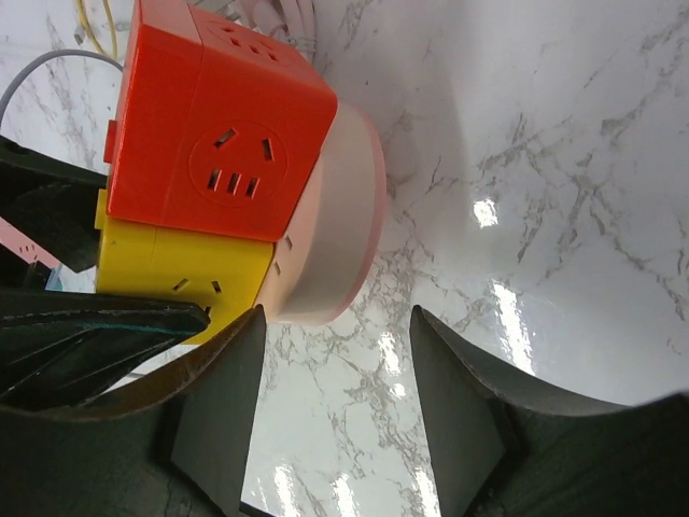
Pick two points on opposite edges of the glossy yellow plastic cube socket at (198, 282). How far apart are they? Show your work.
Real size ≈ 5.6 cm
Opposite edges: (101, 252), (253, 300)
Apparent size = sqrt((253 - 101)^2 + (300 - 252)^2) = 159 px
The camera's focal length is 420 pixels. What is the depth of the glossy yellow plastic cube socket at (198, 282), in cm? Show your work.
Distance from the camera = focal length * real size / apparent size = 420 * 5.6 / 159 = 14.8 cm
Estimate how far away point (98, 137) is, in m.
0.39
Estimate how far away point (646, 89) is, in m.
0.13
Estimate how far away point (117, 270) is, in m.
0.14
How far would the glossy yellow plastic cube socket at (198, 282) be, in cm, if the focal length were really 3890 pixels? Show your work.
Distance from the camera = focal length * real size / apparent size = 3890 * 5.6 / 159 = 137.0 cm
